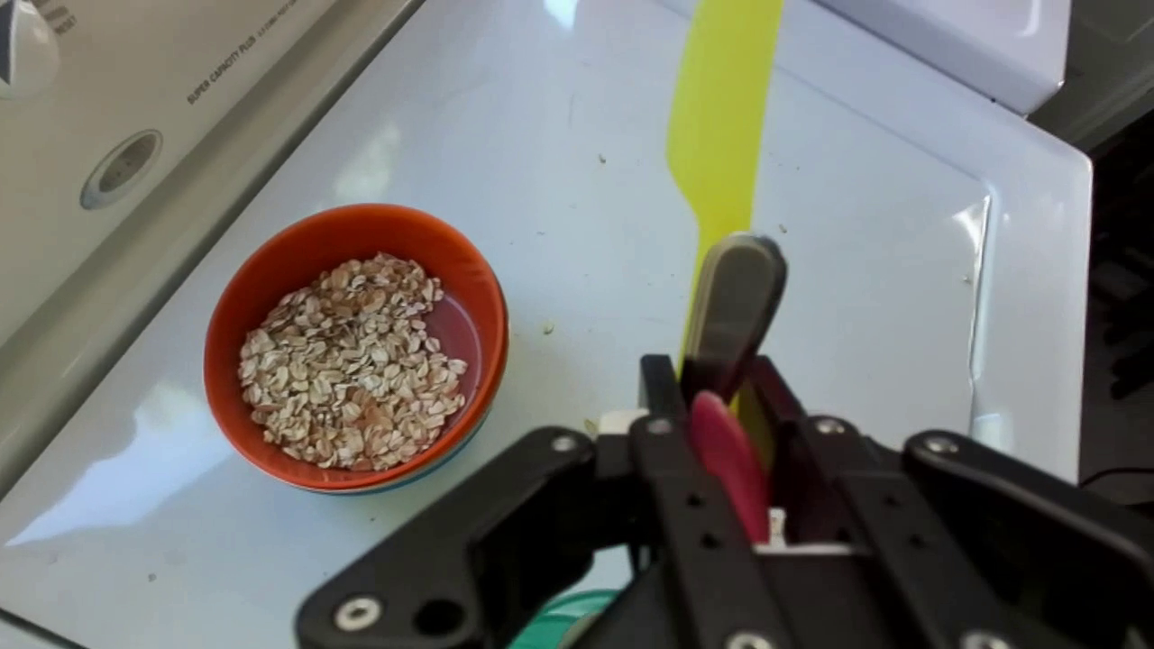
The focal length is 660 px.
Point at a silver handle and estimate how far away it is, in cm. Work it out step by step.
Position in the image: (742, 279)
Endpoints: (712, 390), (754, 234)
Size in pixels = √((754 − 712)² + (390 − 234)²) = 162 px
Real size ≈ 3.8 cm
Depth = focal length × real size ÷ size in pixels = 660 × 3.8 ÷ 162 = 15.5 cm
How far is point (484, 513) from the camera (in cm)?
10.0
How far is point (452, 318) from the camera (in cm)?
31.6
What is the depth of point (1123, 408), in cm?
147.4
